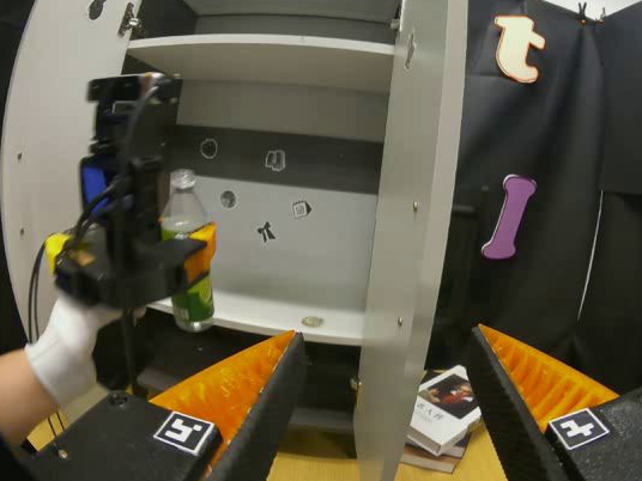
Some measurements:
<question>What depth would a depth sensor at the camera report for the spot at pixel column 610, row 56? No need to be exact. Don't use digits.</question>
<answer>seventy-four centimetres</answer>
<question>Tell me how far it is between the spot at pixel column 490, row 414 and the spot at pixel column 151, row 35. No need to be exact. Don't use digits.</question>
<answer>seventy-five centimetres</answer>
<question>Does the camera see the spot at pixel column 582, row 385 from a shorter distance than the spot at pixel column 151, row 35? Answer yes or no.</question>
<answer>yes</answer>
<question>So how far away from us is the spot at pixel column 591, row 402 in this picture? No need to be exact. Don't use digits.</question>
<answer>seven centimetres</answer>
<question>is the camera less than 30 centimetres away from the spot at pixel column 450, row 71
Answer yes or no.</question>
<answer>yes</answer>
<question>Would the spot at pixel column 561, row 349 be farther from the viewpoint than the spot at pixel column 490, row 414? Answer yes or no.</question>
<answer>yes</answer>
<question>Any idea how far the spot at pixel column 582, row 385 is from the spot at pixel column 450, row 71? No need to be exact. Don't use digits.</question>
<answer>twenty-two centimetres</answer>
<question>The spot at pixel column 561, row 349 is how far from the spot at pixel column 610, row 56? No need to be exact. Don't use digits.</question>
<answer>one hundred twenty-four centimetres</answer>
